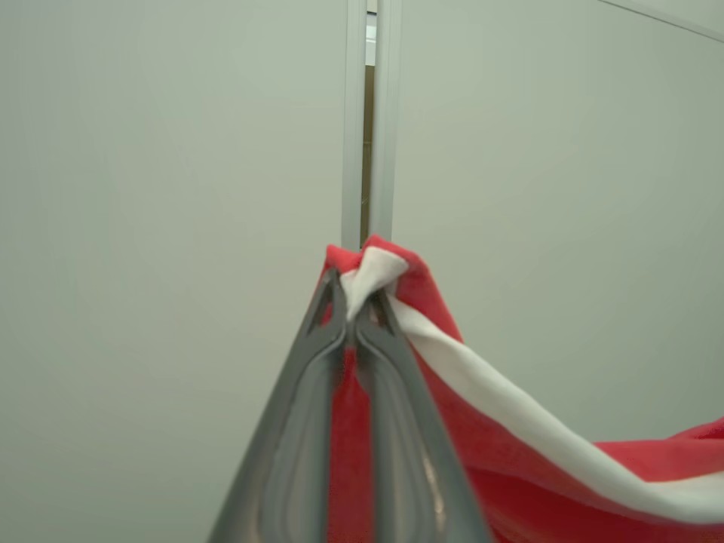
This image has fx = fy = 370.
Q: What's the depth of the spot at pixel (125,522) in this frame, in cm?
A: 51.2 centimetres
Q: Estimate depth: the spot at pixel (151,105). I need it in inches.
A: 18.0 inches
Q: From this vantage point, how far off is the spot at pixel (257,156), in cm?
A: 51.2 centimetres
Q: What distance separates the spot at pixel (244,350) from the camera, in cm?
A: 54.0 centimetres
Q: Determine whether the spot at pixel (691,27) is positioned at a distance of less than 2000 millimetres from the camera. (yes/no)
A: Yes
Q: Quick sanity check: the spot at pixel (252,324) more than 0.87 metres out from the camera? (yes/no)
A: No
